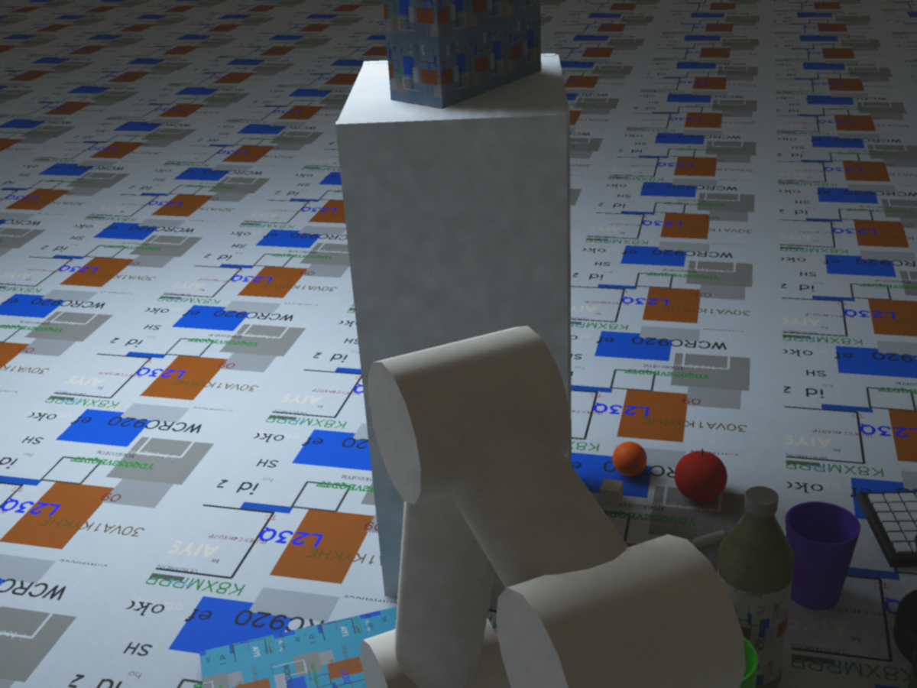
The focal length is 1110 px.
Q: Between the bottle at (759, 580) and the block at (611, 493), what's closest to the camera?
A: It's the bottle.
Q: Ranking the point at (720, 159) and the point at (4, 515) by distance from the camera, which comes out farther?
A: The point at (720, 159), it's more distant.
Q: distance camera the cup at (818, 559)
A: 1.16 meters.
